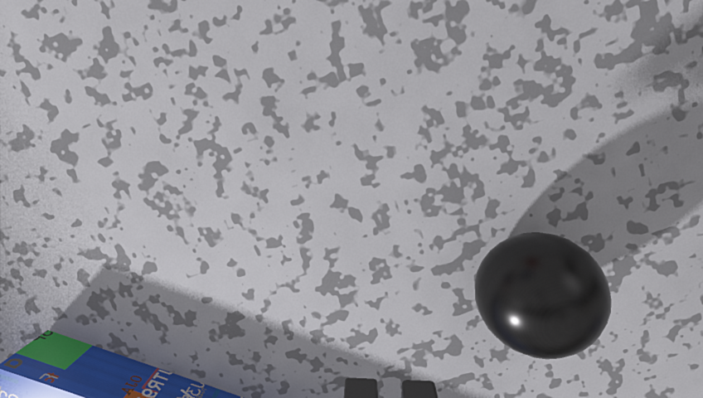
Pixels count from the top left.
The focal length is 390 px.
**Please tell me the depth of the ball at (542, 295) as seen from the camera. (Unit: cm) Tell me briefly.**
Roughly 11.8 centimeters from the viewpoint.

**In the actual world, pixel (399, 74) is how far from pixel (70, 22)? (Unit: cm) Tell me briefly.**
Looks like 12.2 centimeters.

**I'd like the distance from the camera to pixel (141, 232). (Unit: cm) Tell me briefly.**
Roughly 16.2 centimeters from the viewpoint.

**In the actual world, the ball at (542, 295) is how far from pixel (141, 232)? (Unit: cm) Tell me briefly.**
Around 15.2 centimeters.

